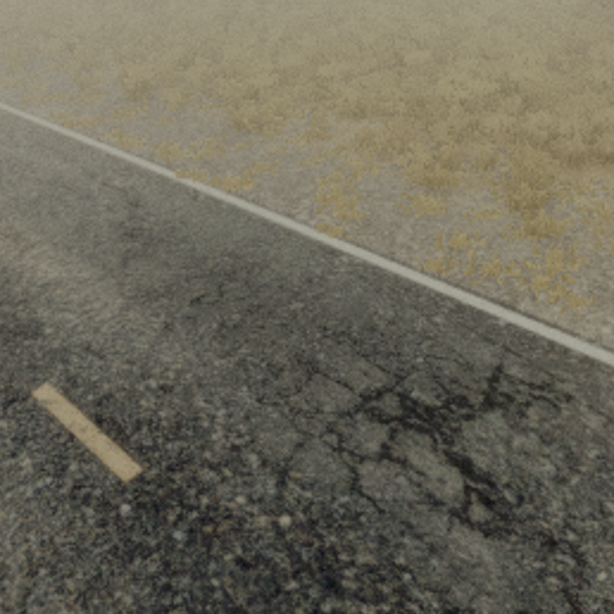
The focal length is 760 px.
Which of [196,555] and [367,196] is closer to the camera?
[196,555]

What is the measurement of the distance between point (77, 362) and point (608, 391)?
522cm

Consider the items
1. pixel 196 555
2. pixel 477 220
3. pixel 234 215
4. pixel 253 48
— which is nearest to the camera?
pixel 196 555

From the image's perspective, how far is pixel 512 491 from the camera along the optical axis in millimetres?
6169

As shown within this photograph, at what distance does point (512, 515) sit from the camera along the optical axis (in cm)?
600

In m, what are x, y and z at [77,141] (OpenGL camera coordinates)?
(-4.04, 3.00, -13.50)

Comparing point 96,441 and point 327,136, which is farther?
point 327,136

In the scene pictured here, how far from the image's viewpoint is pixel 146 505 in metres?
6.68

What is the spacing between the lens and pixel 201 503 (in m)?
6.60

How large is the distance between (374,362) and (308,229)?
2.84m

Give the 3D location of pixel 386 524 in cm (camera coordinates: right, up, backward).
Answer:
(62, -156, -613)

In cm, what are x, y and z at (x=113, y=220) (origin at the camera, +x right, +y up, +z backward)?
(-267, 128, -1078)

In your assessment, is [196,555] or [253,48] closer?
[196,555]

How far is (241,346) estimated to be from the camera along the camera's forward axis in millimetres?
8097

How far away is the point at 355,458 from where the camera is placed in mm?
6684

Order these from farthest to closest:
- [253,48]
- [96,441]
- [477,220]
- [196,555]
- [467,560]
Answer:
[253,48]
[477,220]
[96,441]
[196,555]
[467,560]

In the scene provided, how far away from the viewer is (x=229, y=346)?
8.12 m

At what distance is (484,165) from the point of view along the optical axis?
34.8 feet

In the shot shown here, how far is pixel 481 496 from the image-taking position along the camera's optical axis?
20.3 feet

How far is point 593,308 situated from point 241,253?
4.20 meters

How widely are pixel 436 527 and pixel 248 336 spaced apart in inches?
117

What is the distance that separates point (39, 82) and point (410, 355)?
13.2 metres

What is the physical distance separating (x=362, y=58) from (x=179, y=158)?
5.01m
